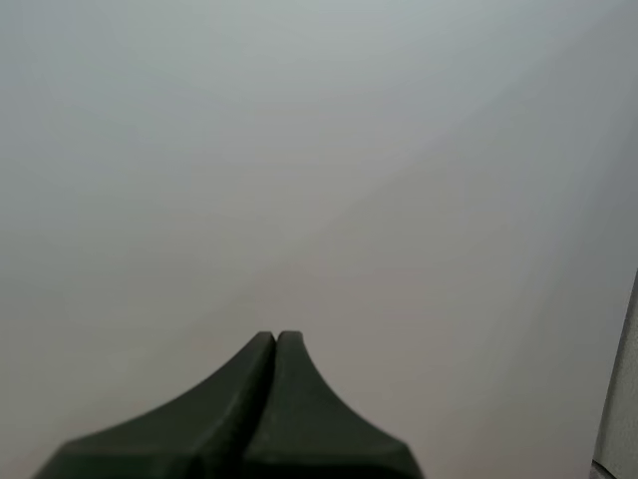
- the surface at x=363, y=254 camera distance: 392 mm
- deeper of the surface at x=247, y=189 and the surface at x=308, y=415: the surface at x=247, y=189
- farther from lens, the surface at x=428, y=80 or the surface at x=327, y=311: the surface at x=327, y=311
- the surface at x=378, y=321 observed depth: 416 mm
- lens-to-surface at x=500, y=116 distance: 367 mm
